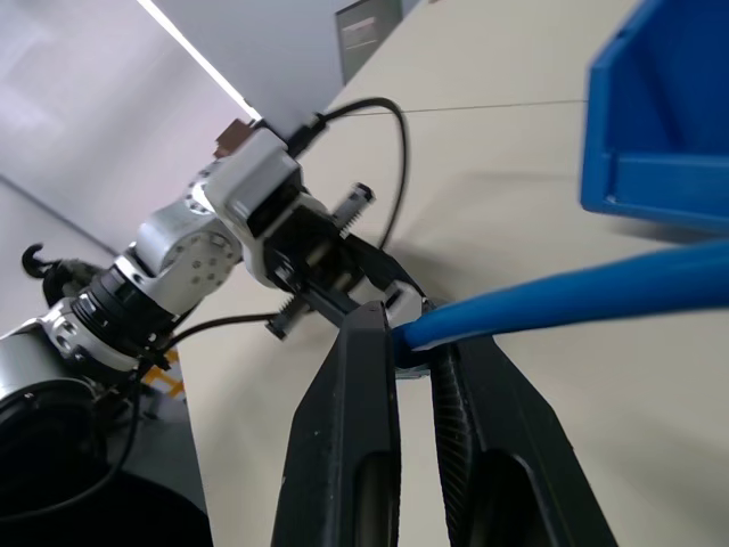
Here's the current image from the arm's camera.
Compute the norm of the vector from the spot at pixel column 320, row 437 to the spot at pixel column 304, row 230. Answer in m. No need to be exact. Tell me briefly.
Just about 0.19 meters.
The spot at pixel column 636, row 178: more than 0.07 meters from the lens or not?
yes
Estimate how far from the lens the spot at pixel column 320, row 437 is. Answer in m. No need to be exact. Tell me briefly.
That's 0.06 meters.
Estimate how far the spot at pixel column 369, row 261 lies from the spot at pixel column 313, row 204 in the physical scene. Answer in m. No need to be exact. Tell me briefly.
~0.05 meters
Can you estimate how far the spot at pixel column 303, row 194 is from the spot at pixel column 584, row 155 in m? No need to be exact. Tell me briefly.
Approximately 0.14 meters.
